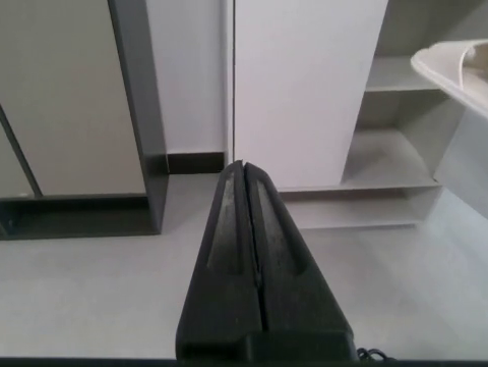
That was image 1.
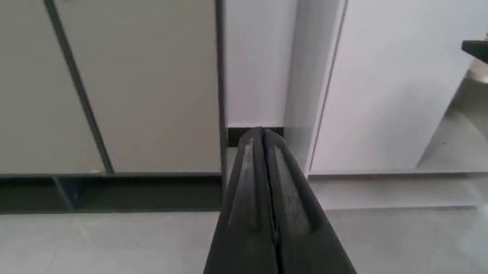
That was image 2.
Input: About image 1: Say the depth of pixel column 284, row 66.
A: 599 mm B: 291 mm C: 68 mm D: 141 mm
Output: A
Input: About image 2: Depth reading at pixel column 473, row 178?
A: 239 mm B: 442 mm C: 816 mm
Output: C
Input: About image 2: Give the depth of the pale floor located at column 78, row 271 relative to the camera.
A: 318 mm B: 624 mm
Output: B
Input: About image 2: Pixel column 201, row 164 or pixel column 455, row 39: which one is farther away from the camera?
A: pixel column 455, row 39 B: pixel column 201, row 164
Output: B
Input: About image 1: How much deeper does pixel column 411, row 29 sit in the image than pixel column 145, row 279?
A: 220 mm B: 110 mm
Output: B
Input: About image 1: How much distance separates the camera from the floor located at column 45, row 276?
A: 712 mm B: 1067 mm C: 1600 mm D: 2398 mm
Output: A
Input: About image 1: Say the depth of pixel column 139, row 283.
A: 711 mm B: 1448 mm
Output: A
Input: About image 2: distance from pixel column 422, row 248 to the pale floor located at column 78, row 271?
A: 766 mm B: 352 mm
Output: A
